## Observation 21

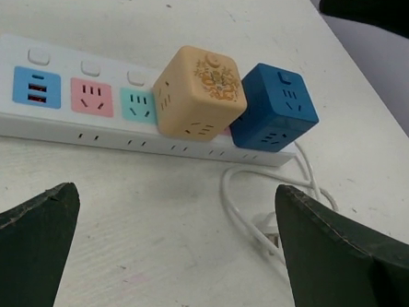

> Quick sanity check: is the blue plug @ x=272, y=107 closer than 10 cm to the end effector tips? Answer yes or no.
no
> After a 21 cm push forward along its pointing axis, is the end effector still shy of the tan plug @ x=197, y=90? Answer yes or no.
no
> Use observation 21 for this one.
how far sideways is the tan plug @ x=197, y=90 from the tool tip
right 1.1 cm
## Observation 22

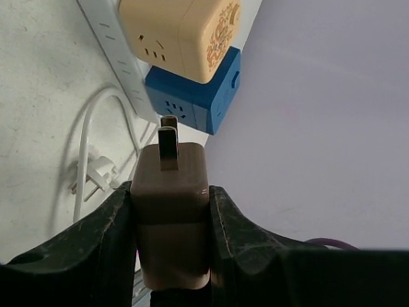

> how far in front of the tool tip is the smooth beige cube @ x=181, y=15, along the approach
approx. 10.7 cm
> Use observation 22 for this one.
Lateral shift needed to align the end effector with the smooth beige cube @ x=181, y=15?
right 0.1 cm
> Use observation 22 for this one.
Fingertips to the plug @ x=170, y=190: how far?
approx. 3.1 cm
